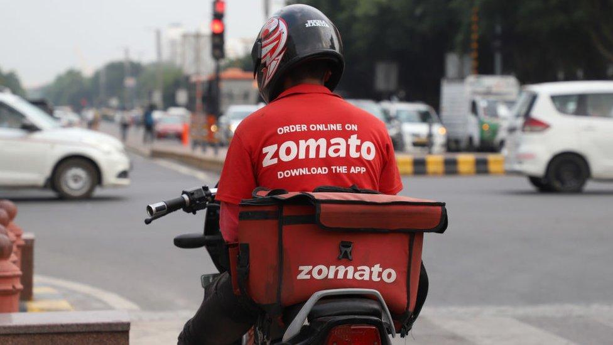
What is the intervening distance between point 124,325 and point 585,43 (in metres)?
34.5

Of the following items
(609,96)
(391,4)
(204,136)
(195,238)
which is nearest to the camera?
(195,238)

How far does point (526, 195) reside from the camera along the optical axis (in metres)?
16.5

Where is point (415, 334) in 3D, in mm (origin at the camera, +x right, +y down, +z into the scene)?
(631, 934, 6484)

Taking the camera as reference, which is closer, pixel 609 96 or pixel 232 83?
pixel 609 96

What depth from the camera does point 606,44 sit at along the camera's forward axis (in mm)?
36938

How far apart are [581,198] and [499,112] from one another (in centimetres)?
1821

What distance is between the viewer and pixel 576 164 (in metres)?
17.0

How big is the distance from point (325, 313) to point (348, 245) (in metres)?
0.24

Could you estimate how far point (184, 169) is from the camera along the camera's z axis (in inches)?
1004

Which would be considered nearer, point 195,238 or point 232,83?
point 195,238

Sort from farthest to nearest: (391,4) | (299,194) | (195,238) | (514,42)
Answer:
(391,4), (514,42), (195,238), (299,194)

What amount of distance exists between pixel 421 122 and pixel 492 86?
444 centimetres

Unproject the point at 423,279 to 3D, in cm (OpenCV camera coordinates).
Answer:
(35, 32, 332)

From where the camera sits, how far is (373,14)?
49969 mm

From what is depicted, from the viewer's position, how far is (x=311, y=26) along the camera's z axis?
343 centimetres

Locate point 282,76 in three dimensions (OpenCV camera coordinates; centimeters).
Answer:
(-7, -30, 348)

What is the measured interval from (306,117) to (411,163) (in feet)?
62.8

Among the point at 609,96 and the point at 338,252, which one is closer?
the point at 338,252

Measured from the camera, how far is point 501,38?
129 feet

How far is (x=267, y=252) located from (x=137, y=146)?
41527mm

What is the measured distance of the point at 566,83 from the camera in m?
17.7

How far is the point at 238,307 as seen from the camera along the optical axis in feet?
10.8
